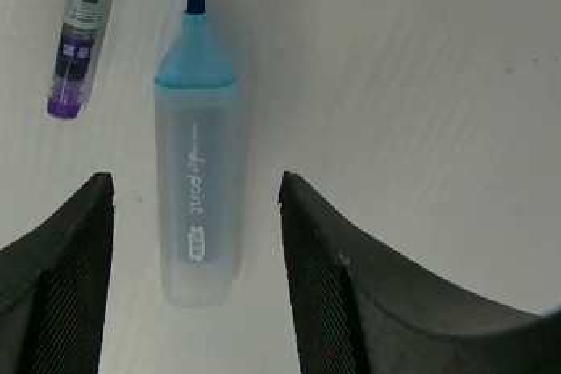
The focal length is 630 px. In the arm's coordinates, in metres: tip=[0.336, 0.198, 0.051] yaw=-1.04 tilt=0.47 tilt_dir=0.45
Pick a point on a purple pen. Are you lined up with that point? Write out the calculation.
Purple pen: at (62, 99)
Where the gripper would land: (190, 130)
Error right in the image: about -0.037 m
Error up in the image: about 0.009 m
Image right, in the arm's axes = (cos(yaw), sin(yaw)) = (cos(-1.04), sin(-1.04)) = (0.506, -0.862)
Image up, in the arm's axes = (-sin(yaw), cos(yaw)) = (0.862, 0.506)
Move = error right * image right + error up * image up = -0.037 * (0.506, -0.862) + 0.009 * (0.862, 0.506) = (-0.011, 0.036) m
Goal = tip + move = (0.336, 0.198) + (-0.011, 0.036) = (0.325, 0.234) m
Length of the move = sqrt((-0.011)^2 + 0.036^2) = 0.038 m
Lined up (within 0.02 m)? 0.038 >= 0.02, so no
